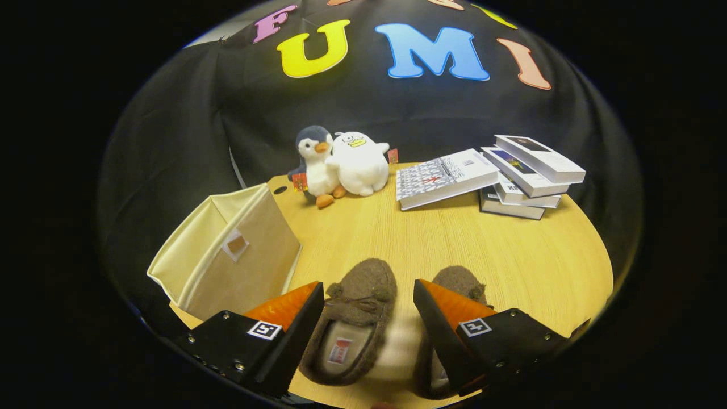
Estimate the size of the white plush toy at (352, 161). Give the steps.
Physical span ≈ 16.4 cm
Opposite edges: (332, 154), (388, 174)
Apparent span = √((388 − 332)² + (174 − 154)²) = 59 px
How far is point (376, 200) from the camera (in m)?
0.48
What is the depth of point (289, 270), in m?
0.33
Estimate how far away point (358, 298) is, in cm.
19.5
